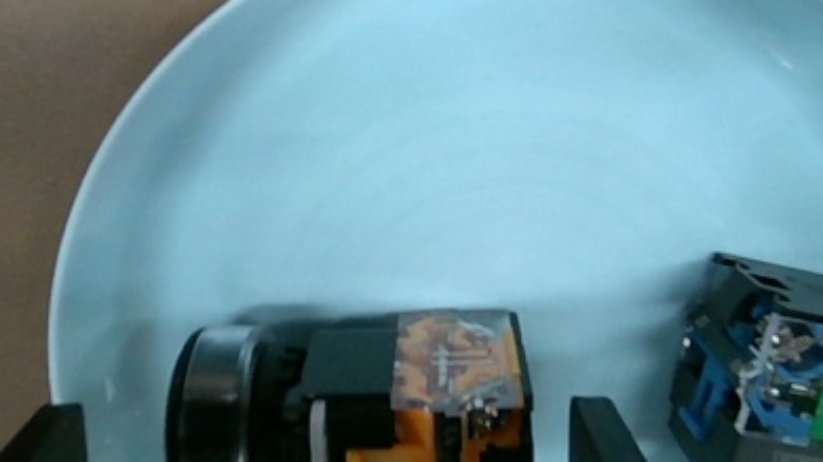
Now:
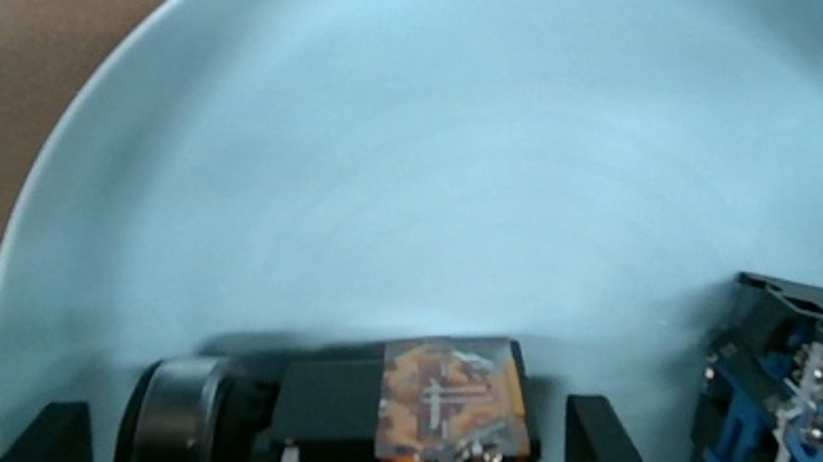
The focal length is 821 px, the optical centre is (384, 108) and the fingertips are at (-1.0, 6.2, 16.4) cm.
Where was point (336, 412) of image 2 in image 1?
[356, 372]
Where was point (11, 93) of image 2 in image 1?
[68, 93]
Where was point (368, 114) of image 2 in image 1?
[384, 113]
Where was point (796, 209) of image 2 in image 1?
[764, 196]
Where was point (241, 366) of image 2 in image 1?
[272, 333]
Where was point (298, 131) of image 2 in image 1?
[322, 127]
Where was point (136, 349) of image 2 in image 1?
[180, 317]
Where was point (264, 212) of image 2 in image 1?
[292, 197]
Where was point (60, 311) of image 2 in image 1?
[113, 287]
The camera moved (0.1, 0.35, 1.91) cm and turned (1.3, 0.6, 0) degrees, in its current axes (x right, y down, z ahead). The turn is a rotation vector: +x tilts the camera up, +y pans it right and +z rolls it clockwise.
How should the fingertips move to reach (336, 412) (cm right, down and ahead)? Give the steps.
In image 1: (356, 372)
Lens distortion: small
Corrected for the turn = (356, 372) rotated by (-1.3, -0.6, 0) degrees = (347, 393)
Disparity in y = 393 - 412 = -19 px
Pixels from centre = 393 - 108 = 285 px
Depth = (focal length * move down - pixels from centre * move ahead) / disparity = (821 * 0.35 - 285 * 1.91) / (-19) = (287.35 - 544.35) / (-19) = -257 / (-19) = 13.5 cm
Right of the camera = (x - centre x) * depth / focal length = (336 - 384) * 13.5 / 821 = -0.8 cm
Down from the camera = (y - centre y) * depth / focal length = (412 - 108) * 13.5 / 821 = 5.0 cm
From the fingertips = (right, down, depth) - fingertips = (-0.8, 5.0, 13.5) - (-1.0, 6.2, 16.4) = (0.2, -1.2, -2.9) cm
Between the fingers? maybe
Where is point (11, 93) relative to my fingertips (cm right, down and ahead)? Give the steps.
In image 1: (68, 93)
Lens distortion: small
Corrected for the turn = (68, 93) rotated by (-1.3, -0.6, 0) degrees = (58, 112)
Disparity in x = 58 - 11 = 47 px
Pixels from centre = 58 - 384 = -326 px
Depth = (focal length * move right - pixels from centre * move ahead) / disparity = (821 * 0.1 - (-326) * 1.91) / 47 = (82.1 - (-622.66)) / 47 = 704.76 / 47 = 15.0 cm
Right of the camera = (x - centre x) * depth / focal length = (11 - 384) * 15.0 / 821 = -6.8 cm
Down from the camera = (y - centre y) * depth / focal length = (93 - 108) * 15.0 / 821 = -0.3 cm
From the fingertips = (right, down, depth) - fingertips = (-6.8, -0.3, 15.0) - (-1.0, 6.2, 16.4) = (-5.8, -6.5, -1.4) cm
Between the fingers? no
